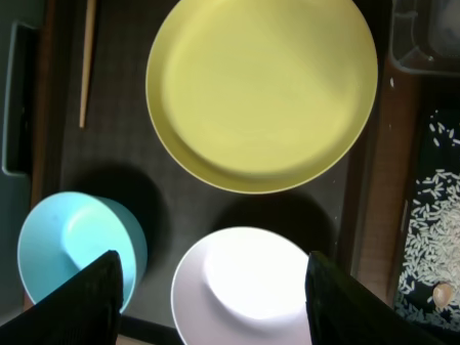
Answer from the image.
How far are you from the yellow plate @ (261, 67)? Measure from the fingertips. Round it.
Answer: 22 cm.
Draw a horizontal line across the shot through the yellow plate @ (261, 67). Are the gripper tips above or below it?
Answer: Below.
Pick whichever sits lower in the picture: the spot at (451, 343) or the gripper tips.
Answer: The spot at (451, 343).
